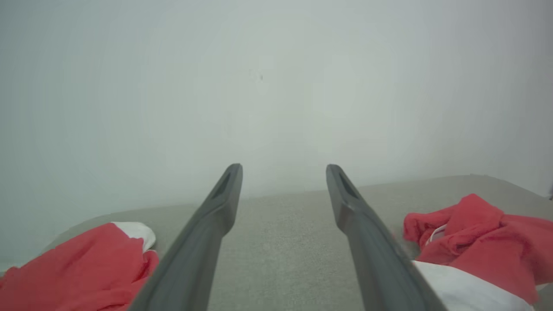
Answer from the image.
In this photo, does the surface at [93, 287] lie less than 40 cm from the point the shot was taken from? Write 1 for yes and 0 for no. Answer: 1
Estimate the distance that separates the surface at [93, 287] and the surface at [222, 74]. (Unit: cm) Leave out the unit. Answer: 47.0
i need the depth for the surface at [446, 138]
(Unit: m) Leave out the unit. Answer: 0.703
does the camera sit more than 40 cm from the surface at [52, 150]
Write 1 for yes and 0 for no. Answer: 1
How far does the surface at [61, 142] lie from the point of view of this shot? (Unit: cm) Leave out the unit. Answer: 49.2
